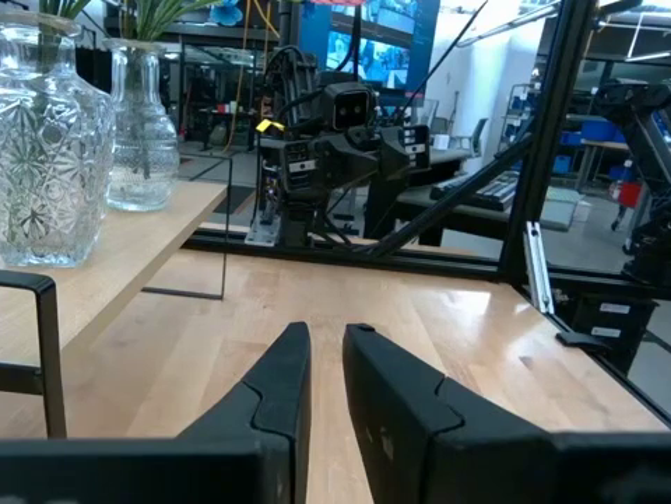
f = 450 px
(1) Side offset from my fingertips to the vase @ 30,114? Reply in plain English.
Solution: Best guess: 12.9 cm to the left.
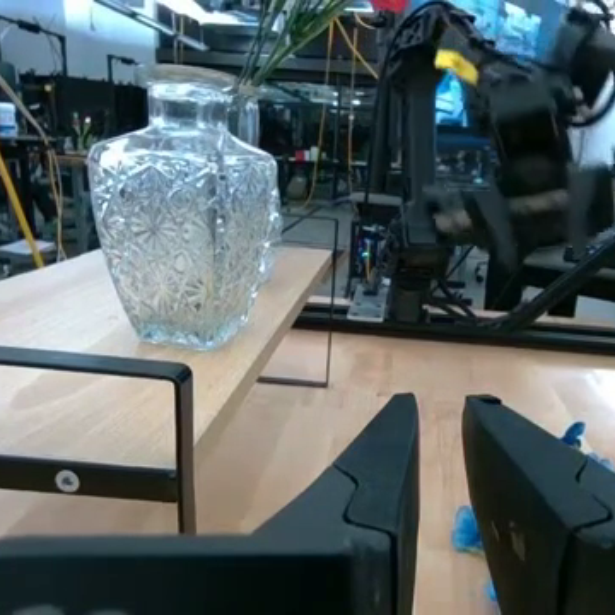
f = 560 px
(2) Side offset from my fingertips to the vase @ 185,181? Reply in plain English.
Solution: Best guess: 10.0 cm to the left.
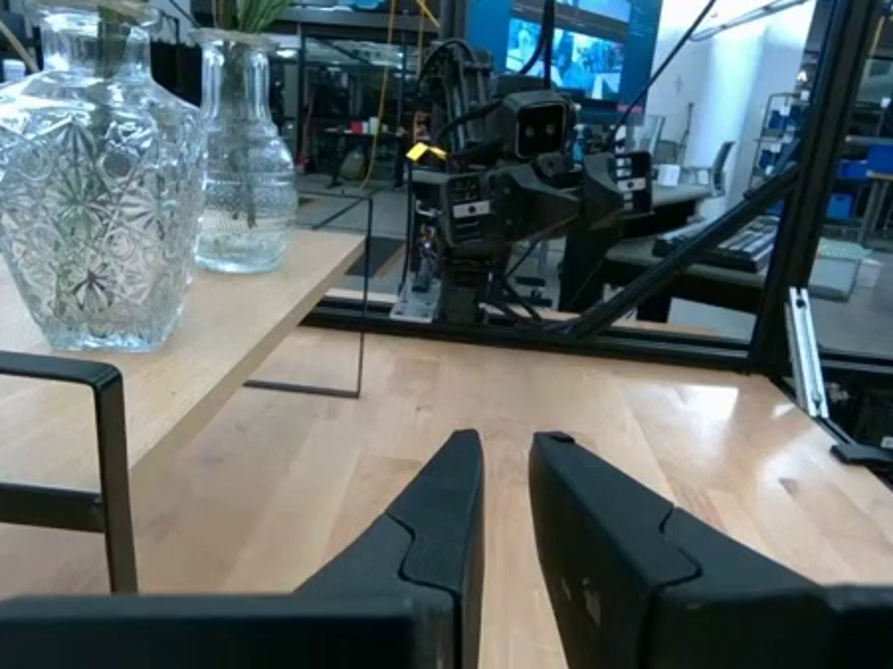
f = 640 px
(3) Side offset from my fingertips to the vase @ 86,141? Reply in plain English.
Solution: Best guess: 12.9 cm to the left.
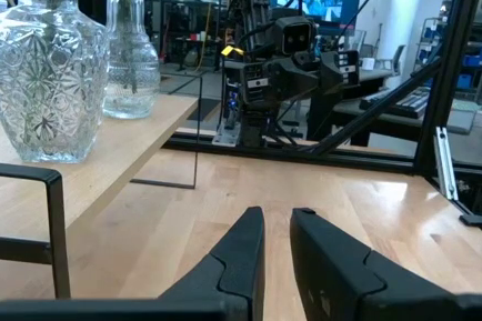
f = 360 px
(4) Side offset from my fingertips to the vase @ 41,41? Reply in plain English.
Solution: Best guess: 12.9 cm to the left.
